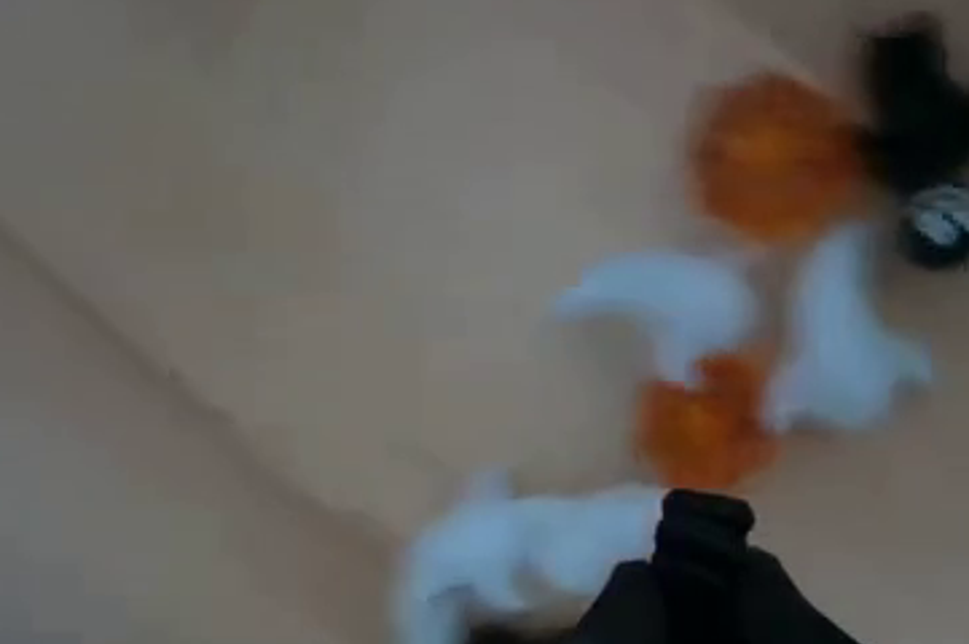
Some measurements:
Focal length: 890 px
Considering only the image's vertical axis, the way the orange pumpkin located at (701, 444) lies from the scattered Halloween decoration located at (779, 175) is down.
To reach the horizontal middle of the picture, the orange pumpkin must slide left.
